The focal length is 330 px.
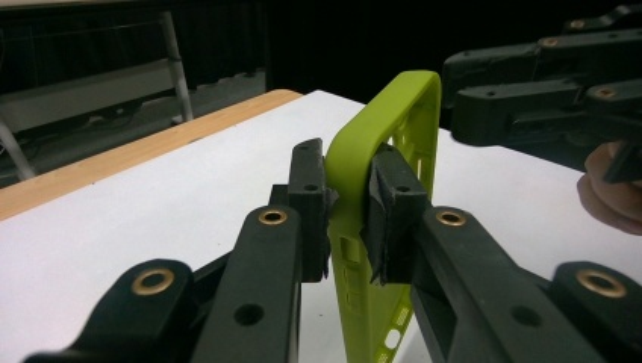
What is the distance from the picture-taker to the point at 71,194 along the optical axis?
1.140 feet

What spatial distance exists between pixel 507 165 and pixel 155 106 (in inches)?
85.13

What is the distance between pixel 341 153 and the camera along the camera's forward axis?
0.099 metres

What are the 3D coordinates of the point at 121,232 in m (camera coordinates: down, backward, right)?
(0.047, -0.307, -0.187)

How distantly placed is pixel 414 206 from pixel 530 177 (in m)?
0.412

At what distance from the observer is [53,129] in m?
1.716

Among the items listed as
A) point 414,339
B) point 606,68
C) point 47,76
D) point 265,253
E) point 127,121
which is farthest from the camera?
point 127,121

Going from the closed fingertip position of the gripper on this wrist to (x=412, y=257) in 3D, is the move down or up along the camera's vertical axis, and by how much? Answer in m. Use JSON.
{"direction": "down", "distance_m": 0.017}

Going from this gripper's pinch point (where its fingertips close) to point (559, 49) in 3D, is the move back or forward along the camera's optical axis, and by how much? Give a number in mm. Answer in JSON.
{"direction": "forward", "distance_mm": 39}

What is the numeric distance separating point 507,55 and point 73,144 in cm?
205.3

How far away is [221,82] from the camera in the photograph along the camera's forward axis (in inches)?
95.18

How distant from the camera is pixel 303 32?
1.404 m

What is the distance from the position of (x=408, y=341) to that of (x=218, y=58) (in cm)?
240.7

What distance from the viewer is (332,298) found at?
0.845 ft

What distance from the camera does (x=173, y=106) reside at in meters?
2.104

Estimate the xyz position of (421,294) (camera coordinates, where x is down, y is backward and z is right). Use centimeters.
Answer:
(2.7, -7.9, 2.4)

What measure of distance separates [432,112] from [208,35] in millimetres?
2334

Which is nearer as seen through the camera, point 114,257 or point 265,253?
point 265,253

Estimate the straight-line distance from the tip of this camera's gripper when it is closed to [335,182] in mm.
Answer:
12

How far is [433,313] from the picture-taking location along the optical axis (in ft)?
0.239

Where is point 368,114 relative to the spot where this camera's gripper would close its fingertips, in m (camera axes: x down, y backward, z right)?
(-0.025, 0.000, 0.006)

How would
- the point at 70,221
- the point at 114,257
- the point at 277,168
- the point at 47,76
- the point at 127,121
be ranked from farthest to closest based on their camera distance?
the point at 127,121, the point at 47,76, the point at 277,168, the point at 70,221, the point at 114,257

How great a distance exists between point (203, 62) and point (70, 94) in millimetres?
947

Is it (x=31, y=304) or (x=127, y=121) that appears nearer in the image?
(x=31, y=304)

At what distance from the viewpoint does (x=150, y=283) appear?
2.36 inches

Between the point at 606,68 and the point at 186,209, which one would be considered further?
the point at 186,209

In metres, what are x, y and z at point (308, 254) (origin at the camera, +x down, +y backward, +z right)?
(0.019, -0.084, -0.003)
